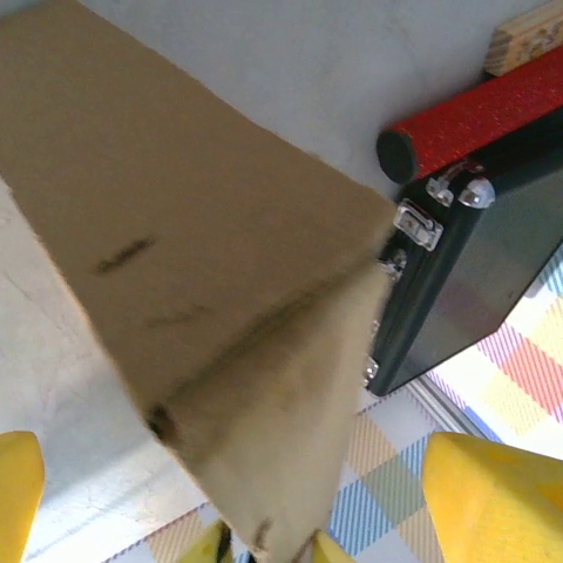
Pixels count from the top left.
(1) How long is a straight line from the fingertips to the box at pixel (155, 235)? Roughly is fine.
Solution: roughly 0.05 m
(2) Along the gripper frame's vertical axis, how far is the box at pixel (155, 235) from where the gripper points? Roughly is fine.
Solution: 0.04 m up
